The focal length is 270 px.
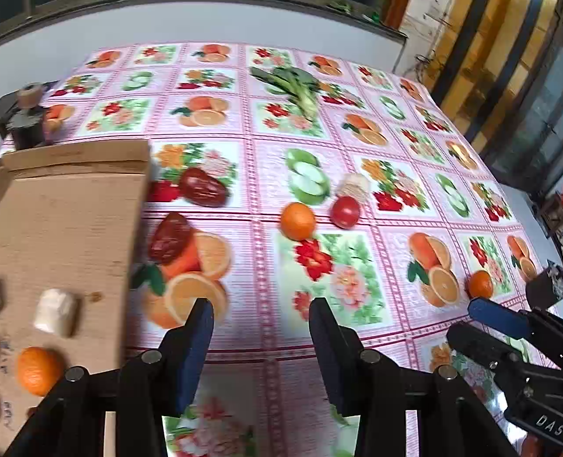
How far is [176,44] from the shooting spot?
466 mm

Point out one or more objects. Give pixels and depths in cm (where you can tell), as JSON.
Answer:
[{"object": "cardboard tray", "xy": [55, 220], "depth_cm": 18.5}, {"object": "dark stand", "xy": [29, 120]}, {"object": "leafy green vegetable", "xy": [292, 85], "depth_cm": 39.5}, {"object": "pale bulb", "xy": [355, 188], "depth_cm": 26.4}]

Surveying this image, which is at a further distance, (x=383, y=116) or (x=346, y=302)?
(x=383, y=116)

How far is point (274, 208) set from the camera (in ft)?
0.843

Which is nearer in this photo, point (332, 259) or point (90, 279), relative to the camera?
point (90, 279)

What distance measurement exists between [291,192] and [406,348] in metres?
0.186

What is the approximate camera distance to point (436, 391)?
60 mm

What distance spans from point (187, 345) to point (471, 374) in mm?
268

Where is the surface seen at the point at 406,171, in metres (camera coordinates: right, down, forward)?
(0.180, -0.082, 0.351)

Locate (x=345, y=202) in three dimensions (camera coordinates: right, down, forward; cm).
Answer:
(6.0, -2.4, 24.8)

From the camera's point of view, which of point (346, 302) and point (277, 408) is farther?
point (346, 302)

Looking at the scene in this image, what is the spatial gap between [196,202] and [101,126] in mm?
206

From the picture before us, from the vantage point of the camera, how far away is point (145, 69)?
40.1cm

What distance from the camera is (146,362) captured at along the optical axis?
69mm

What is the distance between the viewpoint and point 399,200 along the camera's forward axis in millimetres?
309

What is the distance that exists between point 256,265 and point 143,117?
0.258m

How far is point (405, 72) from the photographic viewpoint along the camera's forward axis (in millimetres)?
1274

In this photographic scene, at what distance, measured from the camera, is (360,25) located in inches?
40.78
